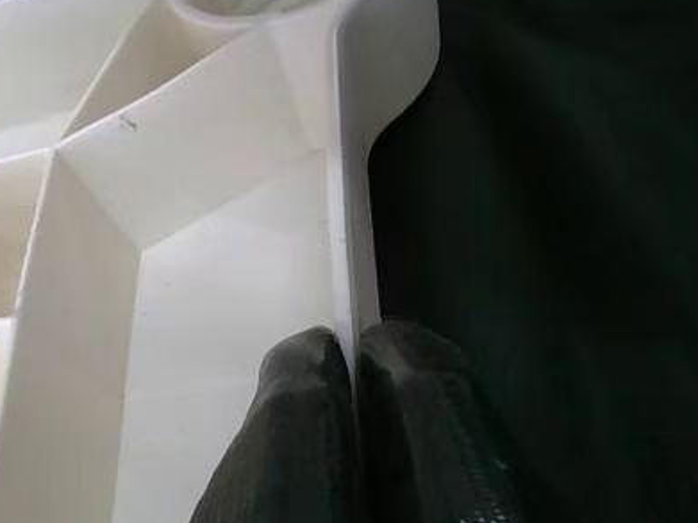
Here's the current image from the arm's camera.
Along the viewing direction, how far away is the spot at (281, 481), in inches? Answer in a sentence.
From the viewpoint of this photo, the spot at (281, 481) is 2.4 inches away.

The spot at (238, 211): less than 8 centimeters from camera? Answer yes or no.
No.

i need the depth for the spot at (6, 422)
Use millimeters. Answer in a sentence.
In this image, the depth of the spot at (6, 422) is roughly 105 millimeters.

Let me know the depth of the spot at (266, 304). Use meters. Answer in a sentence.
From where the picture was taken, the spot at (266, 304) is about 0.138 meters away.

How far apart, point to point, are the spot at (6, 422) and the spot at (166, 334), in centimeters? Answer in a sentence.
A string stretched from the spot at (6, 422) to the spot at (166, 334) would measure 4.0 centimeters.

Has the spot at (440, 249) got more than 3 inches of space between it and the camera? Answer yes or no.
Yes.

